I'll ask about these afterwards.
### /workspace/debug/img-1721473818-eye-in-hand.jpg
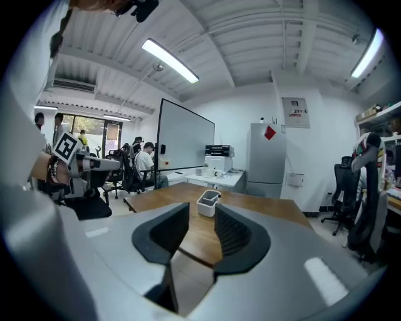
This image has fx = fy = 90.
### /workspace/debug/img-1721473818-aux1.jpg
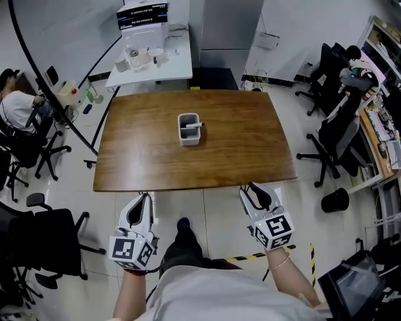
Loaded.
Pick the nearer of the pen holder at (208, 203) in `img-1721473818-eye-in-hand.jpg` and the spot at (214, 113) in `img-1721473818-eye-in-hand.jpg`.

the pen holder at (208, 203) in `img-1721473818-eye-in-hand.jpg`

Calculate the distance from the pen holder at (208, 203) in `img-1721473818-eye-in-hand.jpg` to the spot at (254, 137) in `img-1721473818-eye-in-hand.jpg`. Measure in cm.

115 centimetres

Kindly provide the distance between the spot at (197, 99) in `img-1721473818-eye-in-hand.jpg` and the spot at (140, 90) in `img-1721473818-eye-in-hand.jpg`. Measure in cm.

185 centimetres

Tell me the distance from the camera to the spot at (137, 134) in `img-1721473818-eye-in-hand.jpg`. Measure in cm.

414 centimetres

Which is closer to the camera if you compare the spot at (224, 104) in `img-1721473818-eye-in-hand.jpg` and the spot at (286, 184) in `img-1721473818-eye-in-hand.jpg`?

the spot at (286, 184) in `img-1721473818-eye-in-hand.jpg`

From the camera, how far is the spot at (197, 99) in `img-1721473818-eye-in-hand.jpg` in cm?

252 centimetres

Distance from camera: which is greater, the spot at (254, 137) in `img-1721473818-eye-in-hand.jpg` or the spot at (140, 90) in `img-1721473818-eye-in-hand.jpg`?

the spot at (140, 90) in `img-1721473818-eye-in-hand.jpg`

